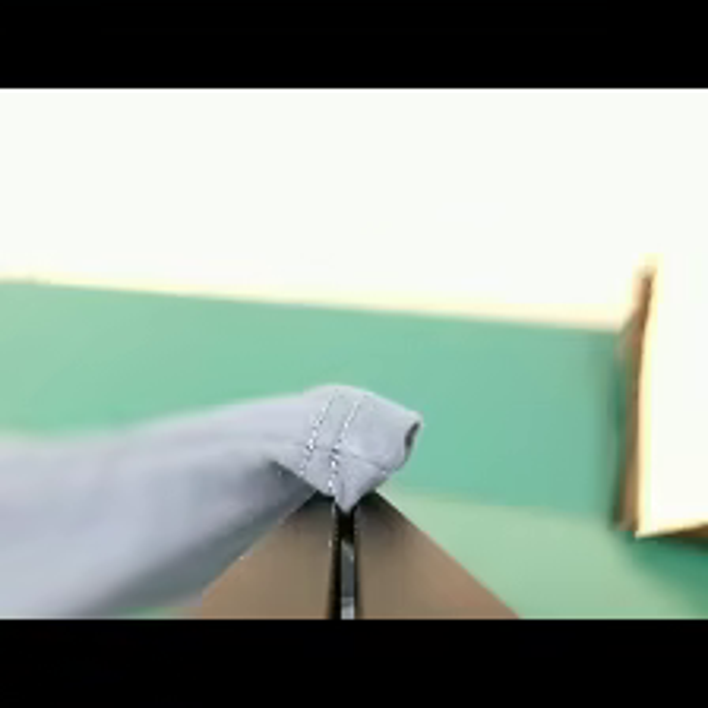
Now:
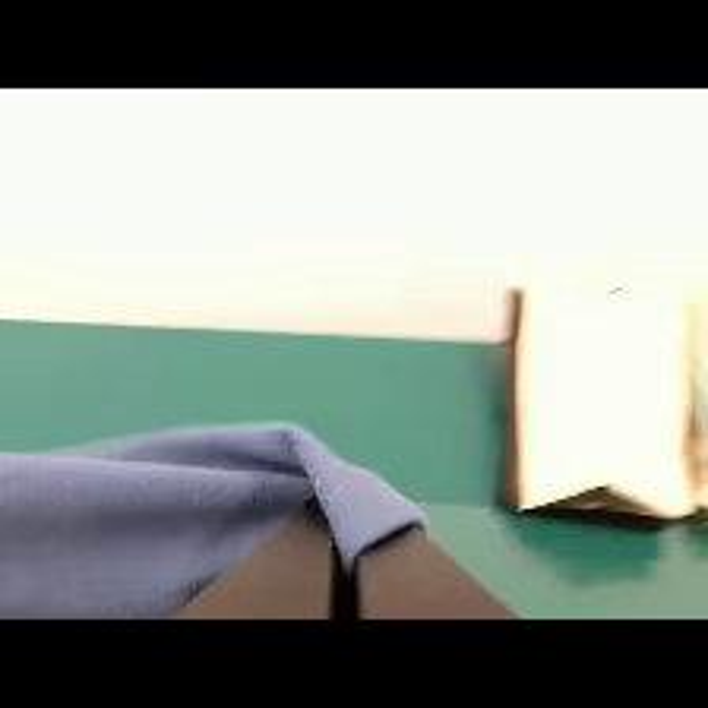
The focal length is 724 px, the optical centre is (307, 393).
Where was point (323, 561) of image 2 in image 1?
on the gripper
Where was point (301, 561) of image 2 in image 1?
on the gripper
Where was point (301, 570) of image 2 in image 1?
on the gripper
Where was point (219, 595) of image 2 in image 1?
on the gripper
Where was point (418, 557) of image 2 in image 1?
on the gripper
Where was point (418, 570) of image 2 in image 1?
on the gripper
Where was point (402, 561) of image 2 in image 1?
on the gripper
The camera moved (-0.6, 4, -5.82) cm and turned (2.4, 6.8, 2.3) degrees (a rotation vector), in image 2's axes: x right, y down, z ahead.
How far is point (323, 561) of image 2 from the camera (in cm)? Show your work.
Same point in image 1: it moves with the camera, so can't triangulate
Depth by eye ≈ 12.6 cm
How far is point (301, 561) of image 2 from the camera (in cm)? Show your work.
Same point in image 1: it moves with the camera, so can't triangulate
Depth by eye ≈ 12.3 cm
